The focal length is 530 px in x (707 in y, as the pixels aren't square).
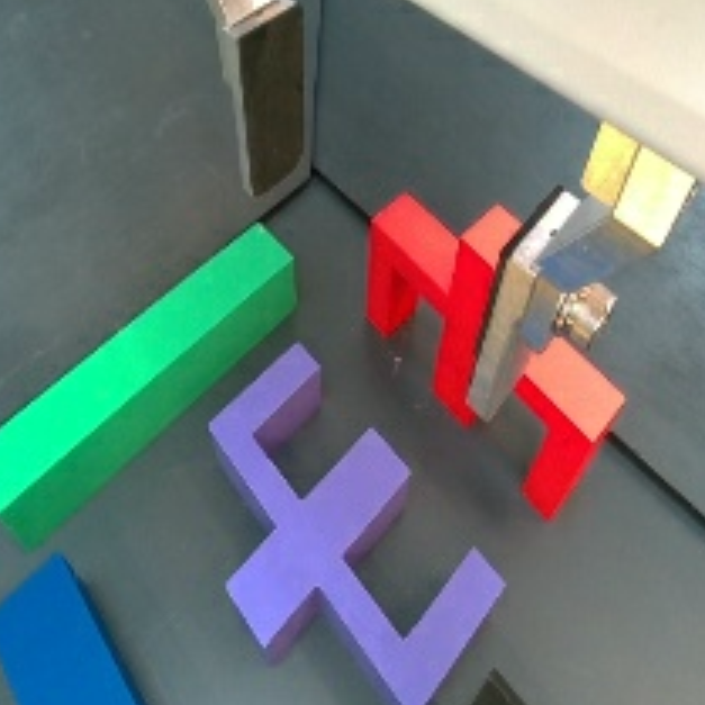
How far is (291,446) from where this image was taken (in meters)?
0.321

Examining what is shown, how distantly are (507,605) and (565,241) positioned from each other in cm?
21.0

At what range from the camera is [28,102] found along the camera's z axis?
0.270 m

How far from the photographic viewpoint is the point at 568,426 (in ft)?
0.850

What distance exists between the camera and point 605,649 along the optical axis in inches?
10.65

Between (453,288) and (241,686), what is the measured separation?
0.188 m

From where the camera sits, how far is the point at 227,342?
33.4 centimetres

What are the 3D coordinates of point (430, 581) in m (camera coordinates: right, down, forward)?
(0.042, 0.093, 0.285)

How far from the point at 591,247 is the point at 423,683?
17.9 cm

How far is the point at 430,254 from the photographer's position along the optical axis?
0.306 meters

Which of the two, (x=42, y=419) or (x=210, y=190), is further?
(x=210, y=190)

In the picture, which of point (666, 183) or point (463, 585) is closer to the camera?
point (666, 183)

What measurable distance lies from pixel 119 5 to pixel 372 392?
221 millimetres

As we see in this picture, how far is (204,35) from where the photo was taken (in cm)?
33.1

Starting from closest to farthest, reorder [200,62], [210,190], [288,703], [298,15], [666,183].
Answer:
[666,183] → [298,15] → [288,703] → [200,62] → [210,190]

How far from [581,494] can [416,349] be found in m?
0.122

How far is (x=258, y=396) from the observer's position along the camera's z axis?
0.302 meters

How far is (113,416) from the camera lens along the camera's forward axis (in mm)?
287

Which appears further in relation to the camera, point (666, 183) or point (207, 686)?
point (207, 686)

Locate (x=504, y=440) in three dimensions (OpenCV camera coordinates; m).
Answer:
(0.094, 0.041, 0.328)

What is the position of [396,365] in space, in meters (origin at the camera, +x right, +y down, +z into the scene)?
(0.029, 0.007, 0.353)

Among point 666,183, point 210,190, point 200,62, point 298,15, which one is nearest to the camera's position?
point 666,183

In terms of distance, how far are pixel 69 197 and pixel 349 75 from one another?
19.1 cm
